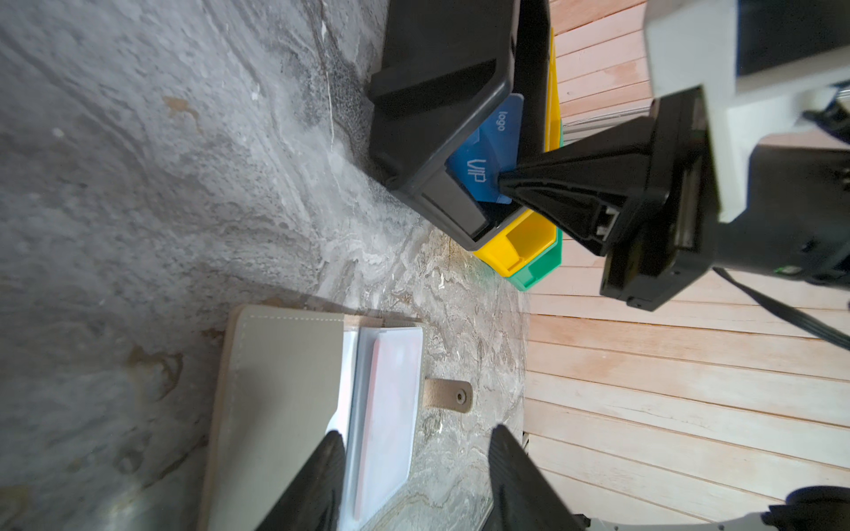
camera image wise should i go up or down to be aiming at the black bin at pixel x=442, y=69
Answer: up
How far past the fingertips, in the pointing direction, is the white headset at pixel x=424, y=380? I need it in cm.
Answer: I'd need a view that shows the white headset, and this one doesn't.
